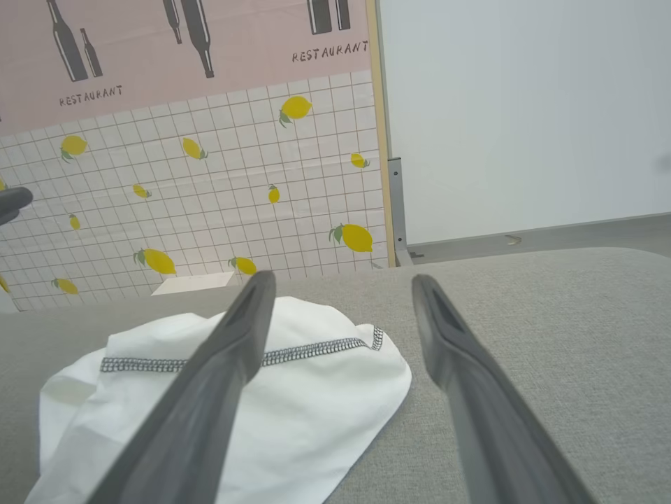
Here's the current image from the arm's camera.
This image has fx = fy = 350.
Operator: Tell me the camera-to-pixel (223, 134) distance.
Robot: ~33.4 inches
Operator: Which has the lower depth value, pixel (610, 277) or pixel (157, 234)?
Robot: pixel (610, 277)
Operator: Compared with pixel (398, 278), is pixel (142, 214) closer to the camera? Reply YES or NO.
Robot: NO
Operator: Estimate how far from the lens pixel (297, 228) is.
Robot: ~37.3 inches
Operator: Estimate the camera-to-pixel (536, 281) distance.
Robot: ~15.1 inches
